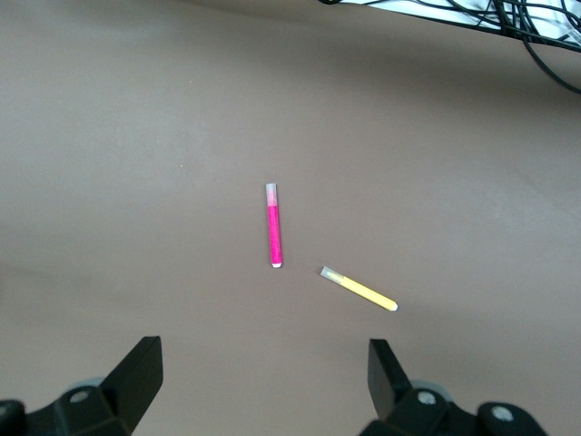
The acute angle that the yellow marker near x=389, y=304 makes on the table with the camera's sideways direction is 27 degrees.
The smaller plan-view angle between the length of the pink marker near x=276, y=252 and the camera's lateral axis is 85 degrees.
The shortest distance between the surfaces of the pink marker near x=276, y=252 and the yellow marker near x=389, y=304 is 0.06 m.
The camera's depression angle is 88 degrees.
